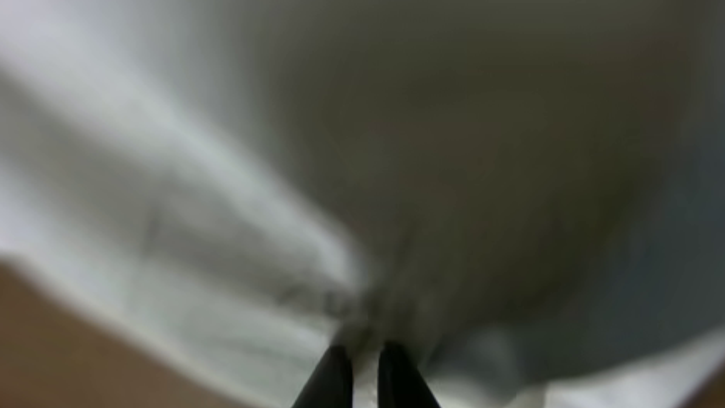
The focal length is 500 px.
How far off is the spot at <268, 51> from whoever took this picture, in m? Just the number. 0.096
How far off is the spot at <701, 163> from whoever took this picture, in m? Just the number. 0.092
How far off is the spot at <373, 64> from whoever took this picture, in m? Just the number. 0.093
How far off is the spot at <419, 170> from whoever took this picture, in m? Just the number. 0.104
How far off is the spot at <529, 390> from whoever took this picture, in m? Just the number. 0.128
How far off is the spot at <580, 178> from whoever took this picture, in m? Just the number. 0.099
